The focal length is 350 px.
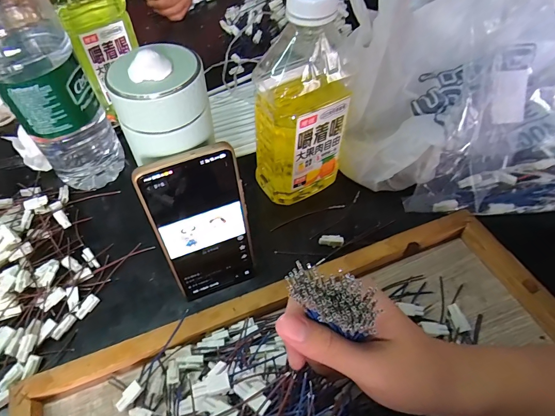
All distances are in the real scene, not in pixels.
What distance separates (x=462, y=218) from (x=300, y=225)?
0.18 meters

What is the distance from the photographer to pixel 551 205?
45.4cm

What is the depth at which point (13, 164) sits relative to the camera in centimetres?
48.4

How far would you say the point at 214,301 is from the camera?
36.0 centimetres

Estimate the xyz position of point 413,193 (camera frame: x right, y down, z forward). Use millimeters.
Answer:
(162, -17, 437)

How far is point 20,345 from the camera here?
1.027 ft

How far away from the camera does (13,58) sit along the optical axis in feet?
1.01

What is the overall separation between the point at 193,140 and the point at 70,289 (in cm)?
22.7

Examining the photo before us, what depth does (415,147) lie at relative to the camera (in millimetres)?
411

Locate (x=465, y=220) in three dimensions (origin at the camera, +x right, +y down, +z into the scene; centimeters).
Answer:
(20.5, 1.4, 40.5)

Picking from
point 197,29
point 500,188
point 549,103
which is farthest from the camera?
point 197,29

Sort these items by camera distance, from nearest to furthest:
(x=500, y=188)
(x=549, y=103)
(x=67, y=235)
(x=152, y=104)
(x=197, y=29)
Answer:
(x=152, y=104) < (x=67, y=235) < (x=500, y=188) < (x=549, y=103) < (x=197, y=29)

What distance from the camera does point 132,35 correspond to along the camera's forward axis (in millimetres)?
477

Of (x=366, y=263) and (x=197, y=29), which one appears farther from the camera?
(x=197, y=29)

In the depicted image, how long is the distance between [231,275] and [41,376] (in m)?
0.19

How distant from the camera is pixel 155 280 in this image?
37.0 cm

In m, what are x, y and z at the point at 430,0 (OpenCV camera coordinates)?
(0.190, -0.261, 0.457)

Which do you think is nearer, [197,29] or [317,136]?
[317,136]

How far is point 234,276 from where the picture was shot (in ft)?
1.20

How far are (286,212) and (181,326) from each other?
0.676 ft

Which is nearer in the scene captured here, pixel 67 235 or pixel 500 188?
pixel 67 235

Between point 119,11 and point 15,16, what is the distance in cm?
18.2

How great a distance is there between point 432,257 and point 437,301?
0.05m
